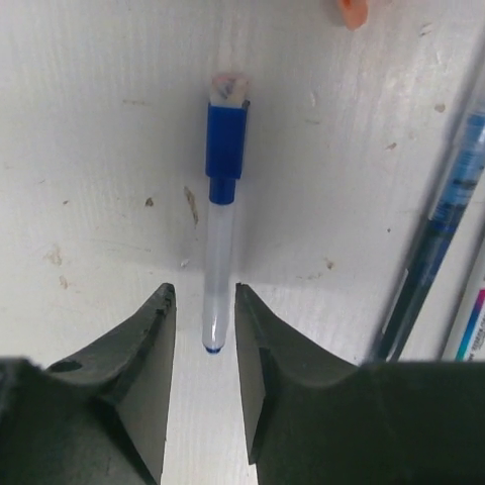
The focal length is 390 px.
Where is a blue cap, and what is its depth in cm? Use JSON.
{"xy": [226, 121], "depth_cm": 11.8}
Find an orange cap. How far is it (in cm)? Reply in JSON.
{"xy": [360, 17], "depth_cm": 10.8}
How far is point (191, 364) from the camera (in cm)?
18.6
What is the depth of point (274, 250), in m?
0.150
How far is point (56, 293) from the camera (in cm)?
18.0
